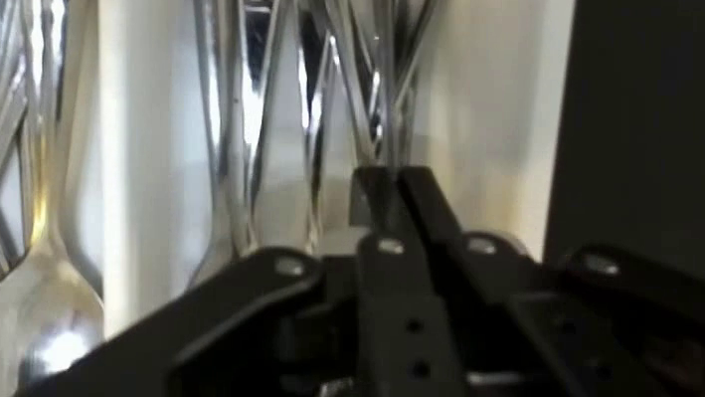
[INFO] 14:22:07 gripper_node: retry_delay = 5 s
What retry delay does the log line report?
The log line reports a retry delay of 5 s.
Give me the depth of pixel (x=4, y=128). No need to be exact.
19 centimetres
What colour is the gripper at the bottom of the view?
The gripper is black.
What's the depth to the spot near (x=384, y=1)? No need to be exact.
19 centimetres
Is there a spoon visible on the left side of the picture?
Yes, there is.
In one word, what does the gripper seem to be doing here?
Grasping
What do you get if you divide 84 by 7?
84 divided by 7 is 12.
